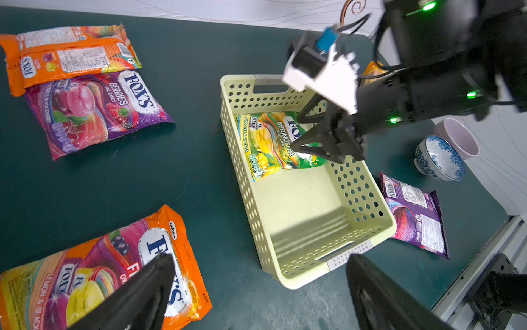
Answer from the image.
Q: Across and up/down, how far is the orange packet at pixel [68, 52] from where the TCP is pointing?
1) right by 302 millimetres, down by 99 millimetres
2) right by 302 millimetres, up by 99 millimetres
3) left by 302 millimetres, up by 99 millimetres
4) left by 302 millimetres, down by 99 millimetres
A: 3)
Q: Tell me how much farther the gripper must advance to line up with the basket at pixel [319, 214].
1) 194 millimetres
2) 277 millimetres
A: 1)
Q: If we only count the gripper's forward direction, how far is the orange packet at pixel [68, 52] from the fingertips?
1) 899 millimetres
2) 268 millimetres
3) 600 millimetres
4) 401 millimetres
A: 2)
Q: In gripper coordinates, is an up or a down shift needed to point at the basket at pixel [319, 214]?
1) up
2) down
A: 2)
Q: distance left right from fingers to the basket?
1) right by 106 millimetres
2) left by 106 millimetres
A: 1)
